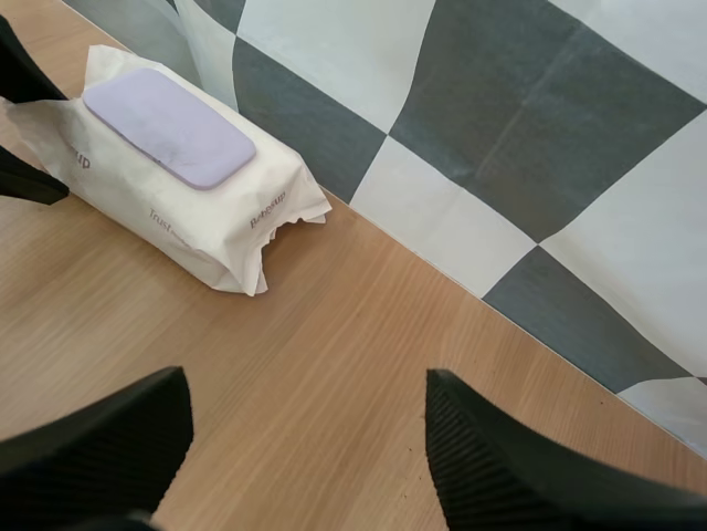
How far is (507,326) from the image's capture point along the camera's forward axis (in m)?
0.408

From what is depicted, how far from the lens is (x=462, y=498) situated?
8.6 cm

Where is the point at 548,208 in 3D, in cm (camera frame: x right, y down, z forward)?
(14.2, -4.5, 31.4)

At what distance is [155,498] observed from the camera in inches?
3.80

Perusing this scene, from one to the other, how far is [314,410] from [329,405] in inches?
0.50

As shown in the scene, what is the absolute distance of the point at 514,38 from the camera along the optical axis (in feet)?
0.811

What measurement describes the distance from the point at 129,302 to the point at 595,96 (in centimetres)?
33.8

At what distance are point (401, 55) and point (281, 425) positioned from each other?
0.277 m

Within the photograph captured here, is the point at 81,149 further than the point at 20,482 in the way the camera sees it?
Yes

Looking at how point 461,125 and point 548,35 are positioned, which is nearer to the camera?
point 548,35

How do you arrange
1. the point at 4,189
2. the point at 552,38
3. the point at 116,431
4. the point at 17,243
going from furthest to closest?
the point at 17,243
the point at 4,189
the point at 552,38
the point at 116,431

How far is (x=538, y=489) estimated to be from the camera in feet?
0.197

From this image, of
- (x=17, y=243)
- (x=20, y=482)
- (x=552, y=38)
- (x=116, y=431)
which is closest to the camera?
(x=20, y=482)

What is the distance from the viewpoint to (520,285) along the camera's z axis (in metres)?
0.384

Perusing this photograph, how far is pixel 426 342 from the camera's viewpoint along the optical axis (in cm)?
37.3

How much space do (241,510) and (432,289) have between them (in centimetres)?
23.8

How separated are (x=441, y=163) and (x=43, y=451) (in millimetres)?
327

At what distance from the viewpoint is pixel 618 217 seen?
11.22 inches

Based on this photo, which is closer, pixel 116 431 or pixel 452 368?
pixel 116 431

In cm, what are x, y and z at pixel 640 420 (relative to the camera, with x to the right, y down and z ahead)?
(26.8, 14.2, 40.0)

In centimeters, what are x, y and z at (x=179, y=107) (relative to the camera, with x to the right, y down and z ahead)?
(-12.8, -11.8, 30.9)

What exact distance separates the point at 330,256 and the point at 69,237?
0.679ft

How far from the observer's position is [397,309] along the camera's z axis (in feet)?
1.247
